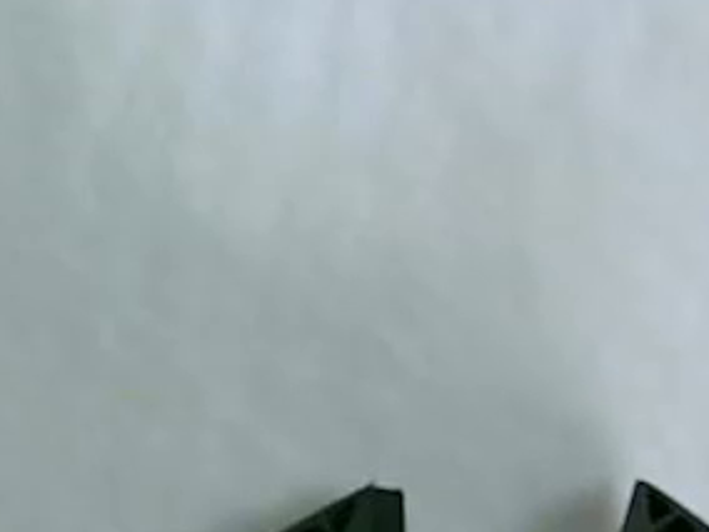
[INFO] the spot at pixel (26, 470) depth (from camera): 13.7 centimeters
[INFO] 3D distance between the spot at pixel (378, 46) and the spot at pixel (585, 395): 4.5 centimeters
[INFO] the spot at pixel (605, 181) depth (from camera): 12.4 centimeters
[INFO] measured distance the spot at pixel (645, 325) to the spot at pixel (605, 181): 1.7 centimeters
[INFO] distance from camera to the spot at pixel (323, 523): 11.8 centimeters
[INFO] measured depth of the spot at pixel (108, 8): 13.2 centimeters
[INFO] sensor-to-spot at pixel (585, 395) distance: 12.5 centimeters
